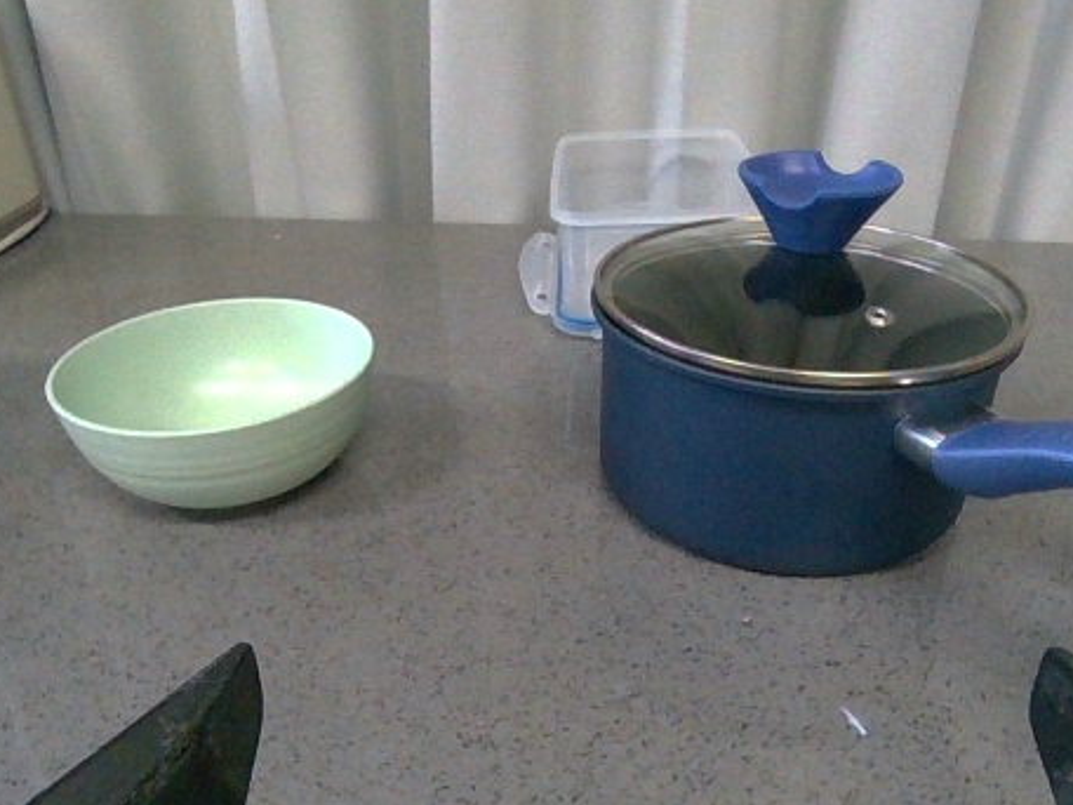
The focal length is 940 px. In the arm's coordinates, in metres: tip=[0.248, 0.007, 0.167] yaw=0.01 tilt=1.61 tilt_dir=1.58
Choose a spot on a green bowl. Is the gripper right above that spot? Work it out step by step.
Green bowl: at (212, 403)
Where the gripper would land: below the picture
Gap right in the picture ≈ -0.179 m
Gap up in the picture ≈ 0.342 m
Picture right, in the arm's axes = (cos(yaw), sin(yaw)) = (cos(0.01), sin(0.01)) = (1.000, 0.010)
Picture up, in the arm's axes = (-sin(yaw), cos(yaw)) = (-0.010, 1.000)
Move = gap right × picture right + gap up × picture up = -0.179 × (1.000, 0.010) + 0.342 × (-0.010, 1.000) = (-0.182, 0.340) m
Target = tip + move = (0.248, 0.007) + (-0.182, 0.340) = (0.066, 0.347) m
Length of the move = √((-0.182)² + 0.340²) = 0.386 m
Lined up (within 0.02 m)? 0.386 ≥ 0.02, so no
